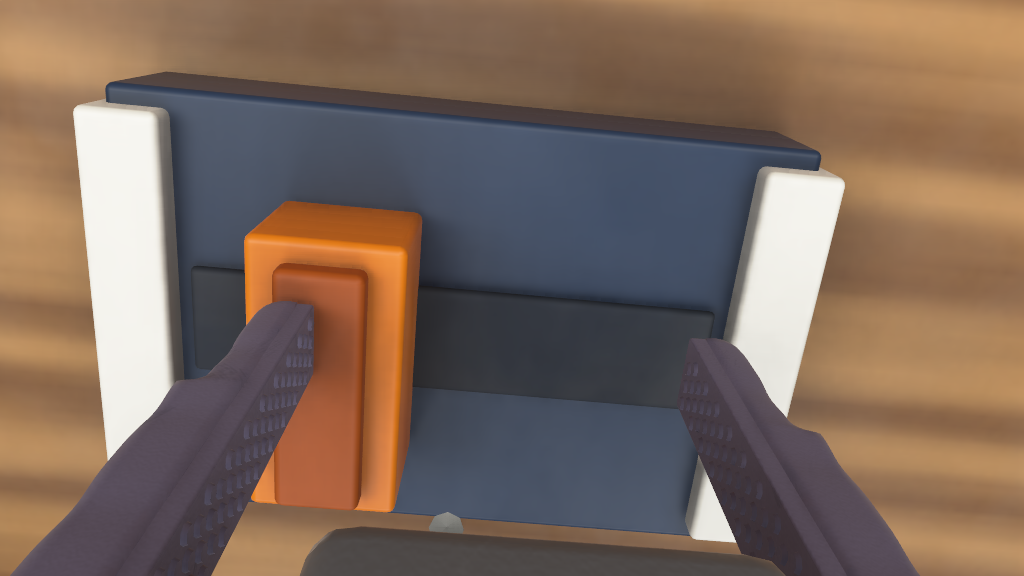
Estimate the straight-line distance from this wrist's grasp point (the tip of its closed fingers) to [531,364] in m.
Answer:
0.043

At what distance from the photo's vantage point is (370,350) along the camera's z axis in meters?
0.175

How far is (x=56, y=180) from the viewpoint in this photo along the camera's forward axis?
23.0cm

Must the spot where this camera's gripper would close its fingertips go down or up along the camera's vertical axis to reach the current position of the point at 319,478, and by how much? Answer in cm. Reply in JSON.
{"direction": "down", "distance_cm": 3.0}

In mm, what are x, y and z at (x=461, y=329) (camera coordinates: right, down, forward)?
(-14, 11, 206)

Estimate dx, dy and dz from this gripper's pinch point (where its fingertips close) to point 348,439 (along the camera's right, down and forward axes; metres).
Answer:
(-0.035, 0.020, 0.007)

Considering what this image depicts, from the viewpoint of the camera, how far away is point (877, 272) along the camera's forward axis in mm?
241

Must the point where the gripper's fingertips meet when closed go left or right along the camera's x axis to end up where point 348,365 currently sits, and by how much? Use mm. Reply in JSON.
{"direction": "left", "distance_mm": 34}

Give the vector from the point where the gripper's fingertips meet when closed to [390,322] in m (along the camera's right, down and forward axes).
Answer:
(-0.025, -0.007, 0.004)

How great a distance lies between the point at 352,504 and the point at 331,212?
0.232 feet

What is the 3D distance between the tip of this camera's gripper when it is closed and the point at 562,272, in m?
0.043

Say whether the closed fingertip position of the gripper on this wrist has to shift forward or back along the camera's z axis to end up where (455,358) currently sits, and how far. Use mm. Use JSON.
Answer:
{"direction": "forward", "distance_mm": 41}

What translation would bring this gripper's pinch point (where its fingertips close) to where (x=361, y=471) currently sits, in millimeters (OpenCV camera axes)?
(-34, 29, 15)

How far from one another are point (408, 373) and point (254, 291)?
45 millimetres

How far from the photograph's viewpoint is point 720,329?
0.209m

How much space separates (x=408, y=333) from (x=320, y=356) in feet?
0.083

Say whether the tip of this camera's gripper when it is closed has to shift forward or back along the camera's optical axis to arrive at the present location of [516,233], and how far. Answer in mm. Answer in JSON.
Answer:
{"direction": "forward", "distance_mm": 32}

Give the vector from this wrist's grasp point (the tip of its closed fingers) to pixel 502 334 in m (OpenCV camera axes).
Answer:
(0.000, -0.002, 0.038)

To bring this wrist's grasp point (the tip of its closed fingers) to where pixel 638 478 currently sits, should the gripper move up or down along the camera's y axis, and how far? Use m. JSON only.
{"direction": "down", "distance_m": 0.042}

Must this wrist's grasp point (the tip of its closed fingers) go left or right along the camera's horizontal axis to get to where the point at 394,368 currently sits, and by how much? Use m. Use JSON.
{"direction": "left", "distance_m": 0.025}
